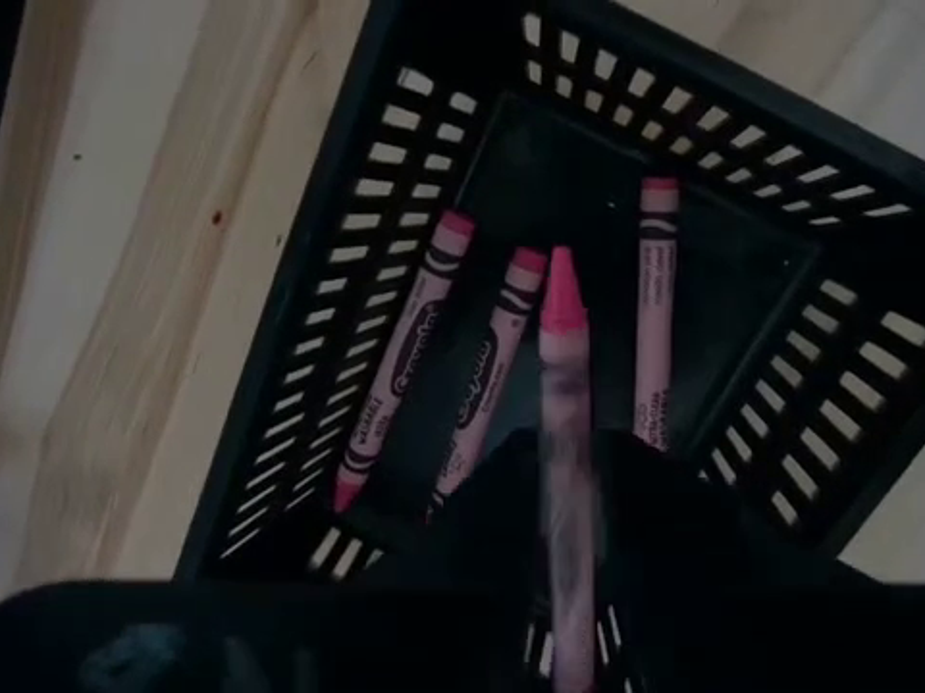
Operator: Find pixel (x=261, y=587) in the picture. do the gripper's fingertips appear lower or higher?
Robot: Higher
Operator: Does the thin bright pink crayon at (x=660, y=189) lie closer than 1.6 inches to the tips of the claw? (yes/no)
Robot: No
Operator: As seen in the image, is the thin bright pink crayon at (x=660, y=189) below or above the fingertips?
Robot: Above
